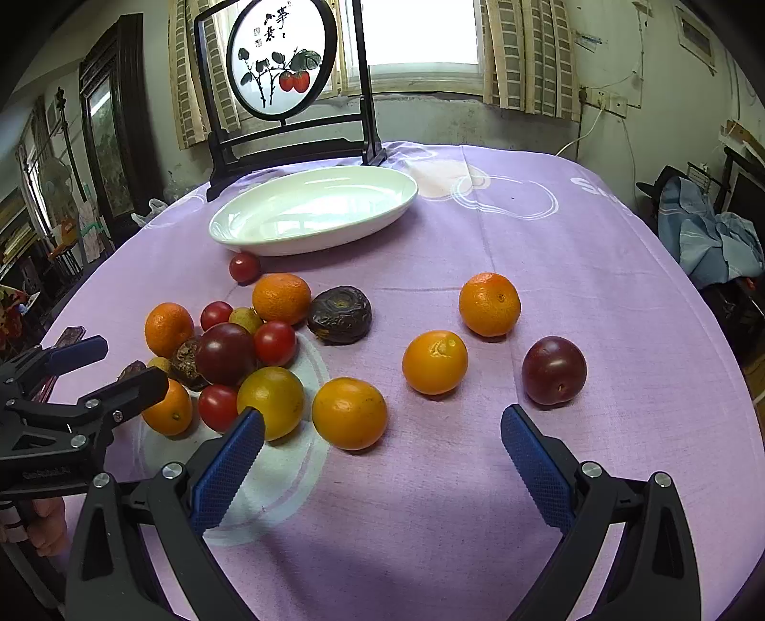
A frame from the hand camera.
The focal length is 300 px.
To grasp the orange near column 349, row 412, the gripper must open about 37 millimetres.
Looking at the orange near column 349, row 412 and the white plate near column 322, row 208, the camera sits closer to the orange.
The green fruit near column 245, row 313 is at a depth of 197 millimetres.
